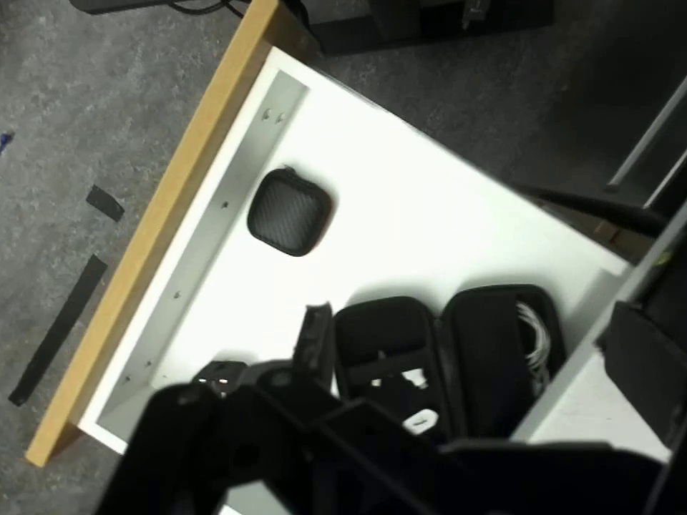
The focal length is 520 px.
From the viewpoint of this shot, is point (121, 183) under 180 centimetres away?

Yep

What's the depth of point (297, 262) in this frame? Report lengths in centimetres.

About 53.8 centimetres

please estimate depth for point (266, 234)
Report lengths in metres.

About 0.513 metres

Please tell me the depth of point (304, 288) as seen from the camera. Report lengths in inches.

About 21.3 inches

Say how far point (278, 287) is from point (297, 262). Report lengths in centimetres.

About 3.4 centimetres

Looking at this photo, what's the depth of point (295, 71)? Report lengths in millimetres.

About 427 millimetres

